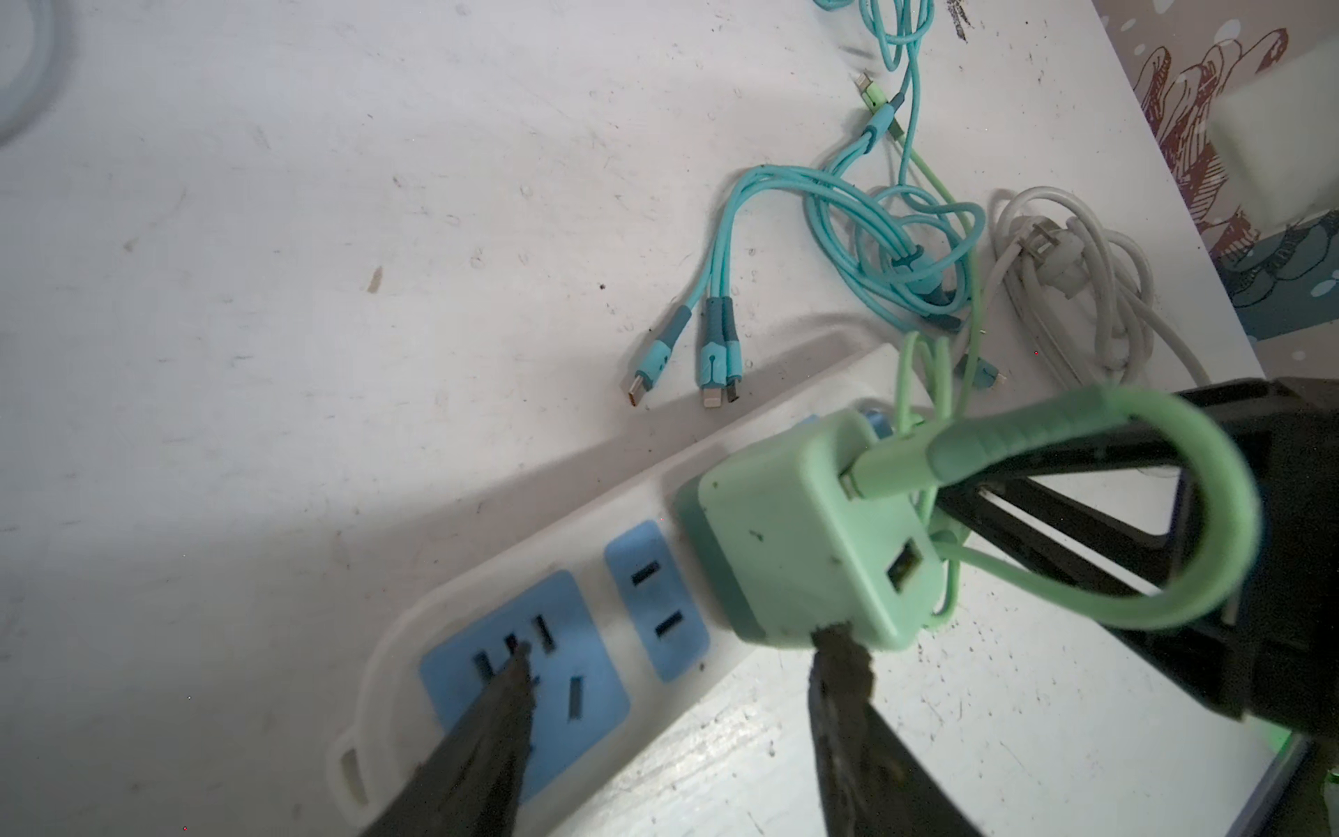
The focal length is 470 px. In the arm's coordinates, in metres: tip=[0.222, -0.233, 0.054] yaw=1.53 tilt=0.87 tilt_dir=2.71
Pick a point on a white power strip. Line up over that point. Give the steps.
White power strip: at (589, 596)
Where the gripper would land: (628, 665)
Gap right in the picture ≈ -0.010 m
Gap up in the picture ≈ 0.014 m
Picture right, in the arm's axes = (cos(yaw), sin(yaw)) = (cos(1.53), sin(1.53)) = (0.041, 0.999)
Picture up, in the arm's axes = (-sin(yaw), cos(yaw)) = (-0.999, 0.041)
Move = gap right × picture right + gap up × picture up = -0.010 × (0.041, 0.999) + 0.014 × (-0.999, 0.041) = (-0.014, -0.009) m
Goal = tip + move = (0.222, -0.233) + (-0.014, -0.009) = (0.208, -0.242) m
Distance to move = √((-0.014)² + (-0.009)²) = 0.017 m
Already lined up (within 0.02 m)? 0.017 < 0.02, so yes
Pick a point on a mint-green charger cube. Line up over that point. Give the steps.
Mint-green charger cube: at (804, 543)
Where the gripper would land: (628, 665)
Gap right in the picture ≈ 0.028 m
Gap up in the picture ≈ 0.024 m
Picture right, in the arm's axes = (cos(yaw), sin(yaw)) = (cos(1.53), sin(1.53)) = (0.041, 0.999)
Picture up, in the arm's axes = (-sin(yaw), cos(yaw)) = (-0.999, 0.041)
Move = gap right × picture right + gap up × picture up = 0.028 × (0.041, 0.999) + 0.024 × (-0.999, 0.041) = (-0.023, 0.029) m
Goal = tip + move = (0.222, -0.233) + (-0.023, 0.029) = (0.199, -0.204) m
Distance to move = √((-0.023)² + 0.029²) = 0.037 m
Already lined up (within 0.02 m)? 0.037 ≥ 0.02, so no
